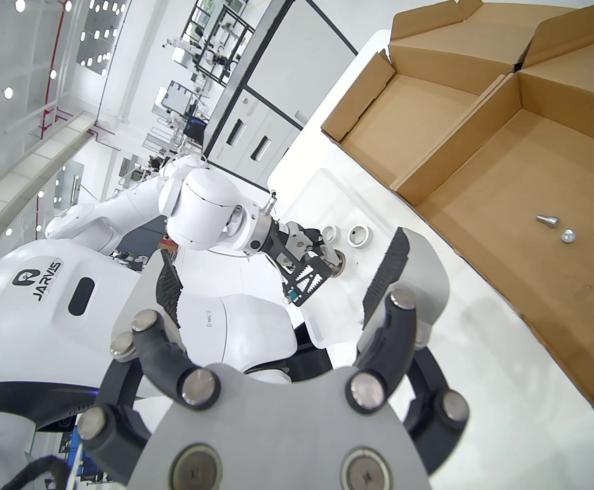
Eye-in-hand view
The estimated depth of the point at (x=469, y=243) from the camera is 0.29 meters.
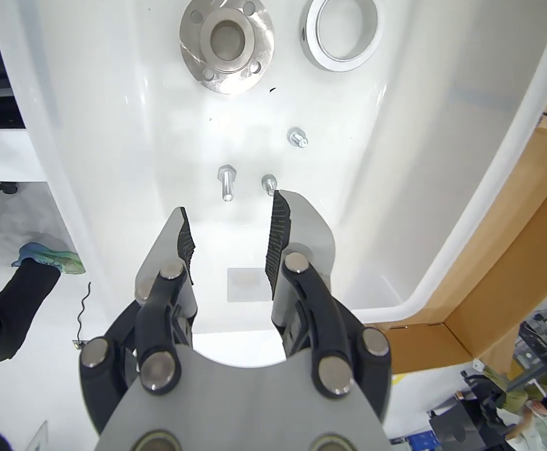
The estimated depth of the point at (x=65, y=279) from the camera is 1.08 meters.
